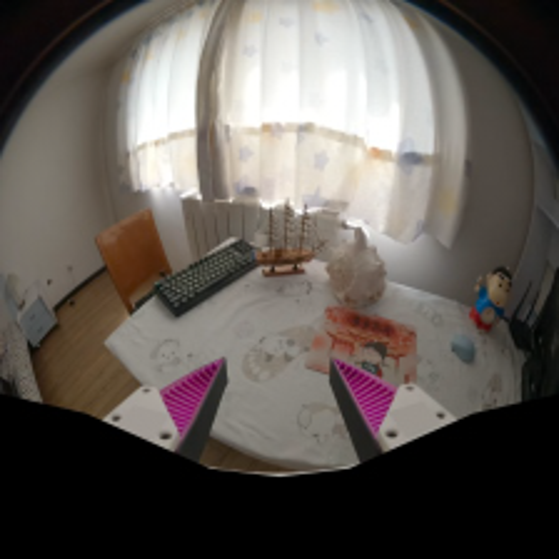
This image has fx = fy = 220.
**Question:** Give me the depth of the round table at (263, 413). Use a full sentence.
**Answer:** The round table at (263, 413) sits 13.4 inches from the camera.

**Question:** How far does the black keyboard at (208, 275) lie from the point of view of this shot? Use a full sentence.
**Answer:** Seen from the camera, the black keyboard at (208, 275) lies at a depth of 23.2 inches.

**Question:** is the camera less than 9.7 inches away from the pinkish box at (370, 325)
Return a boolean.
**Answer:** false

**Question:** Is the wooden chair at (131, 255) out past 10 inches from the camera? Return a boolean.
**Answer:** true

**Question:** What is the depth value of the model ship at (288, 243)? Use a full sentence.
**Answer:** The camera is separated from the model ship at (288, 243) by 23.9 inches.

**Question:** Please verify whether the lens is less than 40 inches from the spot at (263, 365). Return a boolean.
**Answer:** true

**Question:** how far is the round table at (263, 413) from the wooden chair at (131, 255) in real life
Reply in plain English.
**Answer:** Straight-line distance, the wooden chair at (131, 255) to the round table at (263, 413): 36.0 inches.

**Question:** Please tell me the depth of the spot at (348, 208) as seen from the camera. Use a full sentence.
**Answer:** The spot at (348, 208) appears at a camera distance of 30.8 inches.

